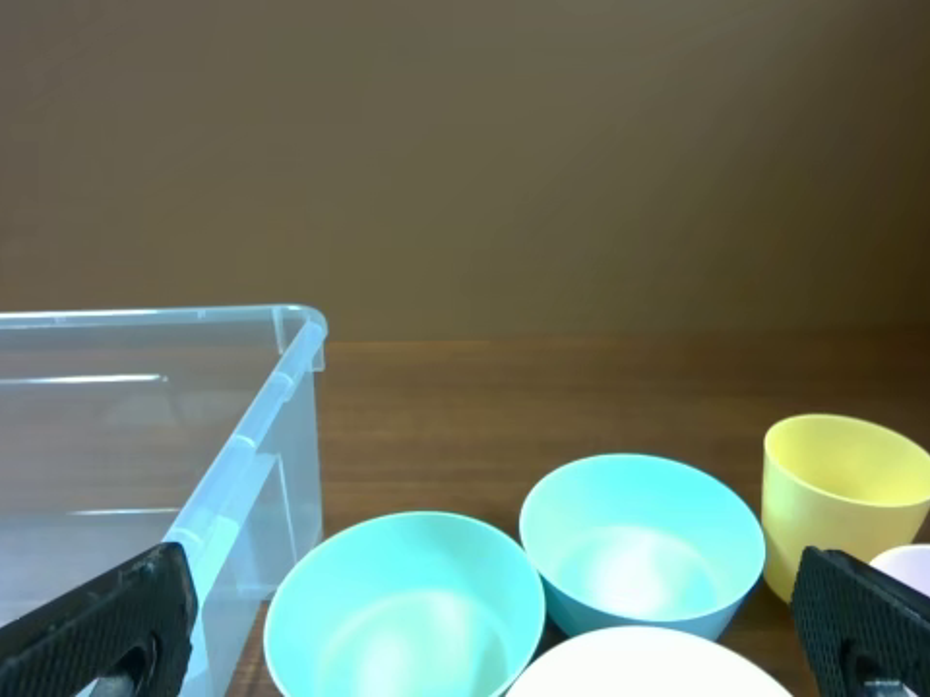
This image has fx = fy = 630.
How far do the fingertips need to slide left or right to match up with the mint-green bowl at (405, 618)?
Left: 5 cm
How far should the end effector advance along its axis to be level with the blue bowl at (642, 539)?
22 cm
State the distance between the gripper fingertips and the container at (109, 428).
36 cm
Moving forward 7 cm along where it's aimed, does the hand stay short of the mint-green bowl at (405, 618)? Yes or no?
Yes
How much approach distance remains between the fingertips and the yellow cup at (853, 477)?
21 cm
On which side, left or right, of the fingers is the yellow cup at (853, 477)?
Right
